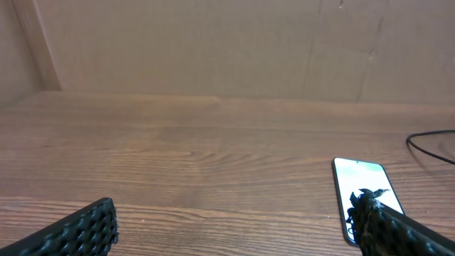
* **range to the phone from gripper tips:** 32.3 centimetres.
